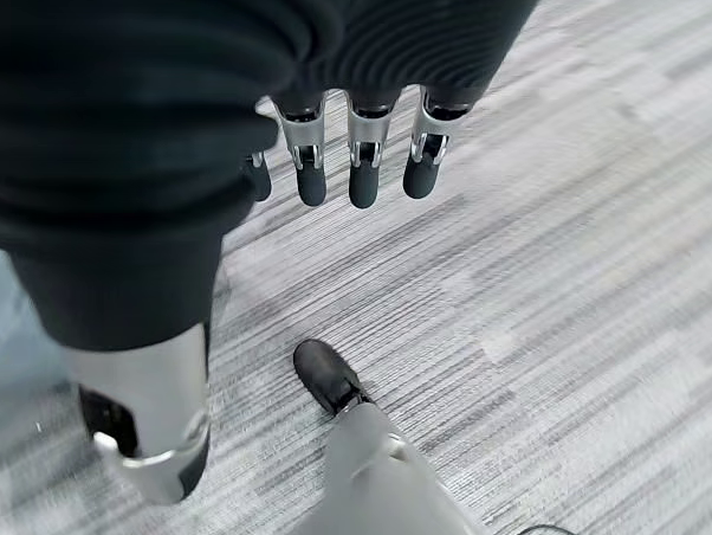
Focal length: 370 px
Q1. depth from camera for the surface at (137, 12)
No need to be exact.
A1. 0.04 m

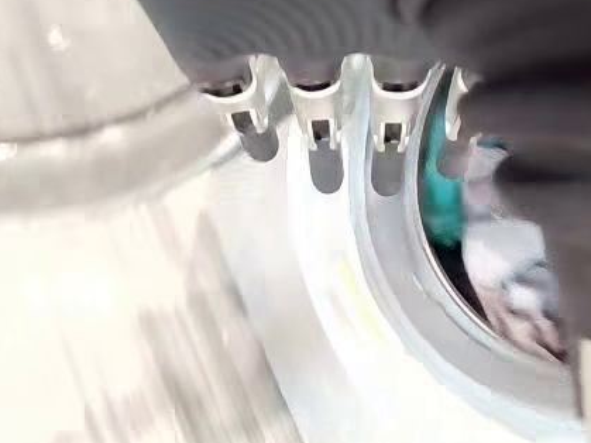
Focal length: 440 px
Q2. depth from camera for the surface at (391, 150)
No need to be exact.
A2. 0.18 m

